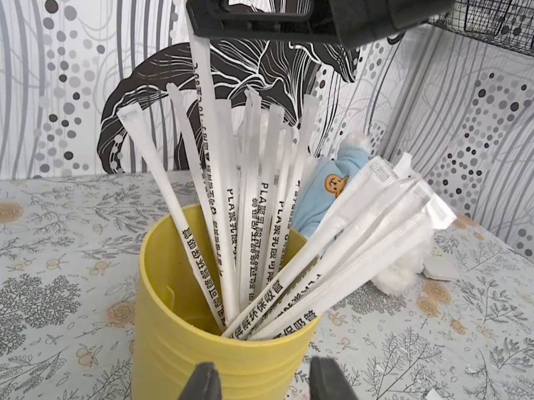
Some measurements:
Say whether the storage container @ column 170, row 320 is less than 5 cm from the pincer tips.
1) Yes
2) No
2
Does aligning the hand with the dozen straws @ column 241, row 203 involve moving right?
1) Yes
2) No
2
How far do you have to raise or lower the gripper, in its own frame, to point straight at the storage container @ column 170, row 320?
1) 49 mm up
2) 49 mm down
2
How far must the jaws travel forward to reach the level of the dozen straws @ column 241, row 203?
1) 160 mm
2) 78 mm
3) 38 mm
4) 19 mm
1
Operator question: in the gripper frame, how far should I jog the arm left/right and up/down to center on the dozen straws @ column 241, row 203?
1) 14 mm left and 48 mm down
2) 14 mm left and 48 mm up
1
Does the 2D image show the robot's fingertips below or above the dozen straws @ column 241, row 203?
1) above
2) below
2
